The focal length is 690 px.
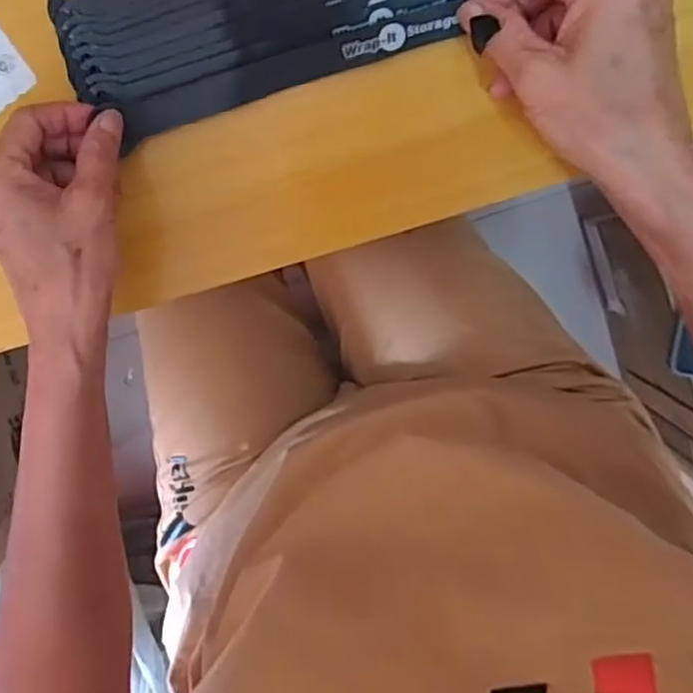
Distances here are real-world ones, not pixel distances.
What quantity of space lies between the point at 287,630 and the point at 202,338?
24.6cm

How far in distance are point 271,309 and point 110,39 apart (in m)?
0.223

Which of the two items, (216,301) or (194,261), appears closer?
(194,261)

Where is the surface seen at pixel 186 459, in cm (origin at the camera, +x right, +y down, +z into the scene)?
(-11.3, 7.4, 48.1)

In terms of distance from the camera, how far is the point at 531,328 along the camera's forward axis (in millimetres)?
472

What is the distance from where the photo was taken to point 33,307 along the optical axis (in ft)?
0.952

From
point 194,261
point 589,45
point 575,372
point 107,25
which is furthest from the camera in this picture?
point 575,372

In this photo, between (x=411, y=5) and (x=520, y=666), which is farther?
(x=411, y=5)

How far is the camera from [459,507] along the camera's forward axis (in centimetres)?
31.7

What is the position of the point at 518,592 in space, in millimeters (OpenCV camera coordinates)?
(54, 79, 265)

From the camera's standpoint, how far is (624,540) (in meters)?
0.289

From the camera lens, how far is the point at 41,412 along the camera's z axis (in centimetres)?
29.9

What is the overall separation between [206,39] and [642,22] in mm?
198

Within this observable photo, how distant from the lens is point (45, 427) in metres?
0.300

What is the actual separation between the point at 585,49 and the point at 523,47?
0.027 meters

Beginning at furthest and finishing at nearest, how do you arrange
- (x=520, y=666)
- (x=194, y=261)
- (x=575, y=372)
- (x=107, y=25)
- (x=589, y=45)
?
1. (x=575, y=372)
2. (x=194, y=261)
3. (x=107, y=25)
4. (x=589, y=45)
5. (x=520, y=666)

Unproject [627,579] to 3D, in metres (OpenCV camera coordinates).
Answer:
(0.088, 0.072, 0.264)

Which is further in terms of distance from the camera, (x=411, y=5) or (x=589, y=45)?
(x=411, y=5)

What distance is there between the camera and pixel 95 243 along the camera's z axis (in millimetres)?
289

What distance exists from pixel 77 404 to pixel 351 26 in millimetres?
223

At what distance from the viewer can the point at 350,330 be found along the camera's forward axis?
0.493m

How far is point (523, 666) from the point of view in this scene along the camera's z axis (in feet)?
0.774

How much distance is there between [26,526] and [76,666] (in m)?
0.063
